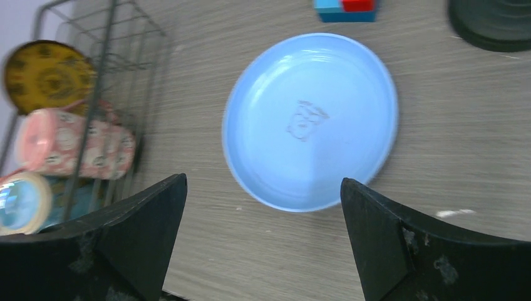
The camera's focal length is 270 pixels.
How far left/right must the TCP travel to sit in line with the pink mug? left: 27.6 cm
What forward distance along the tool axis separates the fingertips from the pink mug? 14.6 cm
